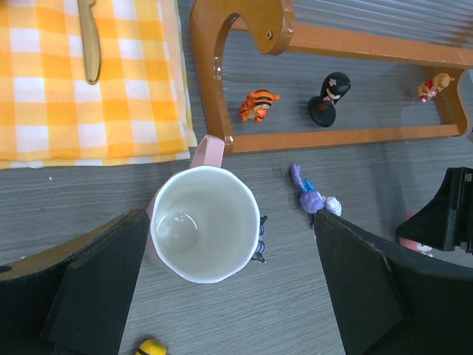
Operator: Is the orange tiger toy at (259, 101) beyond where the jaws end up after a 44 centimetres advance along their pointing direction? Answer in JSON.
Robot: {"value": false}
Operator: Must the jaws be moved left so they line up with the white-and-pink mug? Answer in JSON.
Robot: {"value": true}
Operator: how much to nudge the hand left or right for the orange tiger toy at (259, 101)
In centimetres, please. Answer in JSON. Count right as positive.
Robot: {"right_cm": 2.8}
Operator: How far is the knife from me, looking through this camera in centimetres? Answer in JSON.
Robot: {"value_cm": 30.8}
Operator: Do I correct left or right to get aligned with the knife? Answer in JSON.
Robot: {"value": "left"}
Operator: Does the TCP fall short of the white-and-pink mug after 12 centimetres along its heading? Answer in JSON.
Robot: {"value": false}
